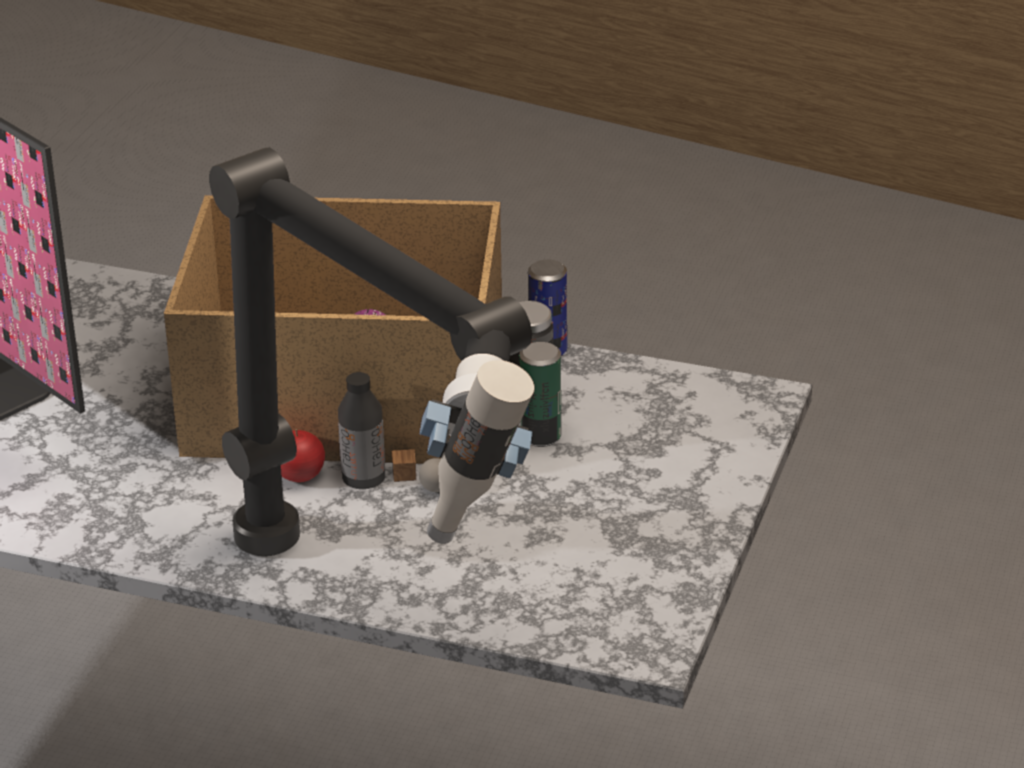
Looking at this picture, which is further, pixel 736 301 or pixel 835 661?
pixel 736 301

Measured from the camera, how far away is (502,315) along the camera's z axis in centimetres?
275.2

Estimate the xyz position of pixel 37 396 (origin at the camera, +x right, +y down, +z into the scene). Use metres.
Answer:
(-0.637, 0.017, 3.364)

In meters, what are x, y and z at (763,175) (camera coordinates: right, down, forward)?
(0.580, -0.481, 5.788)

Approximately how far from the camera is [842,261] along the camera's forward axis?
5.46m

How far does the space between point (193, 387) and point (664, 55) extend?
2.86 metres

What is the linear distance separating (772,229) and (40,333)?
8.908 feet

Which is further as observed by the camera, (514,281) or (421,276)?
(514,281)

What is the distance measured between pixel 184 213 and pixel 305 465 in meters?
2.60

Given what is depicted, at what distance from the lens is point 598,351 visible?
3.45 metres

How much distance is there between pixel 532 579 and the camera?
3.04 metres

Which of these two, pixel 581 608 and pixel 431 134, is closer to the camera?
pixel 581 608

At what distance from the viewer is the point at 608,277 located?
5.42 m

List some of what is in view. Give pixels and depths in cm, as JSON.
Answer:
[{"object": "bottle", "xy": [479, 442], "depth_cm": 255.9}]

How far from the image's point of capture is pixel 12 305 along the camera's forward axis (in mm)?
3177

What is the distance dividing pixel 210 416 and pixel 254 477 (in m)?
0.21

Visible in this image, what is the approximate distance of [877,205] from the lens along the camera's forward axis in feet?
18.59

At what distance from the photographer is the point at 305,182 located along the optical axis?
579.2cm
